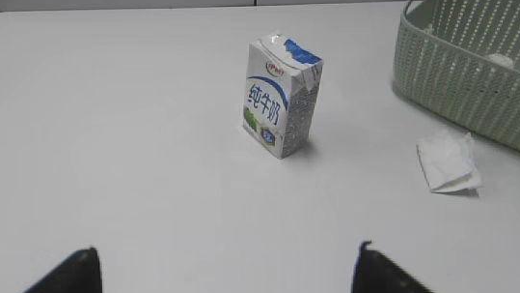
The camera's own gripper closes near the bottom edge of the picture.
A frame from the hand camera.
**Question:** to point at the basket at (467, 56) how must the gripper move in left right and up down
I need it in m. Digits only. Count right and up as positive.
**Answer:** (0.233, 0.005)

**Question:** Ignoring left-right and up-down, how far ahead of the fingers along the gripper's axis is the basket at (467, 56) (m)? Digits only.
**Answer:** 0.359

